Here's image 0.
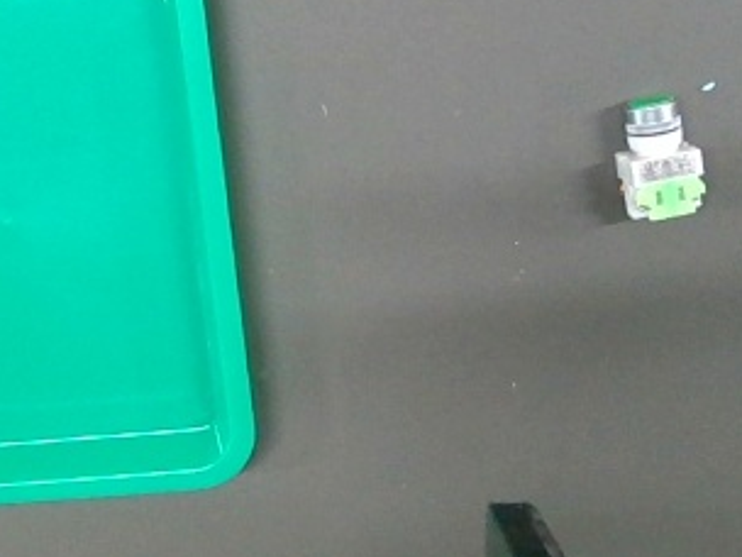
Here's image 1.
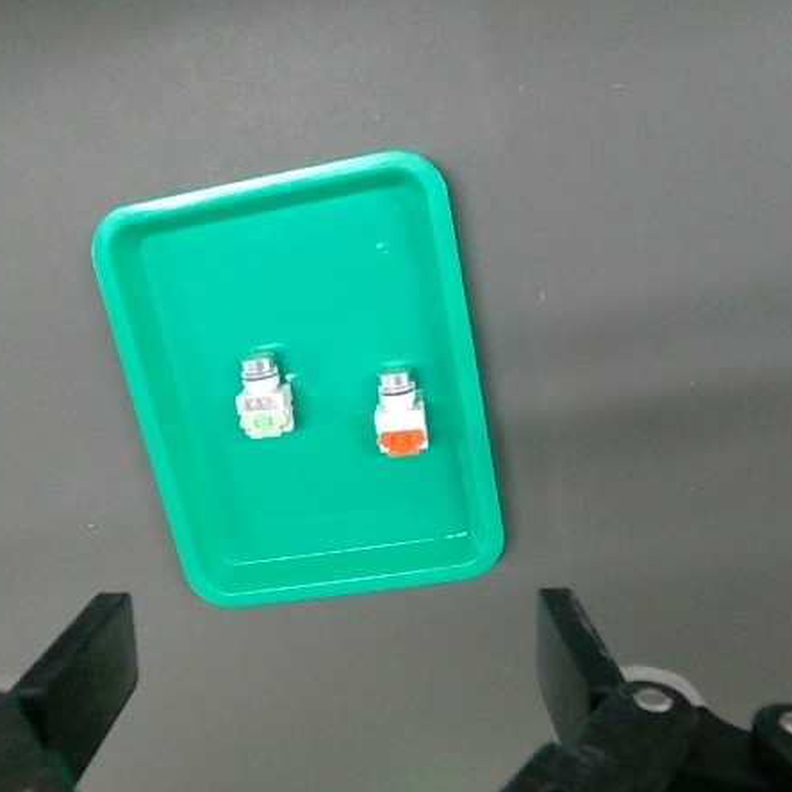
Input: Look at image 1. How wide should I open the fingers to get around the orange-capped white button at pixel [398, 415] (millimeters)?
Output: about 37 millimetres
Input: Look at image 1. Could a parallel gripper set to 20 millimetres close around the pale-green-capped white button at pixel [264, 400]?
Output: no
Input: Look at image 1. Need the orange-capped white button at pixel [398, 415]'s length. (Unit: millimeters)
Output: about 64 millimetres
